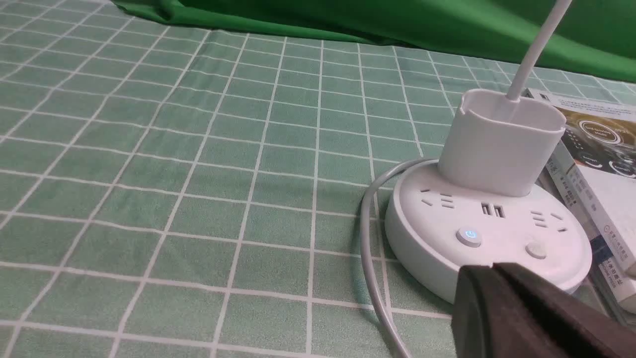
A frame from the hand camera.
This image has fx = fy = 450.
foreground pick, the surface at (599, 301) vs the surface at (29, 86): surface at (599, 301)
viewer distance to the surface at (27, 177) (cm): 34.2
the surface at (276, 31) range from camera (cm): 62.9
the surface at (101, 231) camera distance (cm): 30.7
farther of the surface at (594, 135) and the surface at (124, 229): surface at (594, 135)
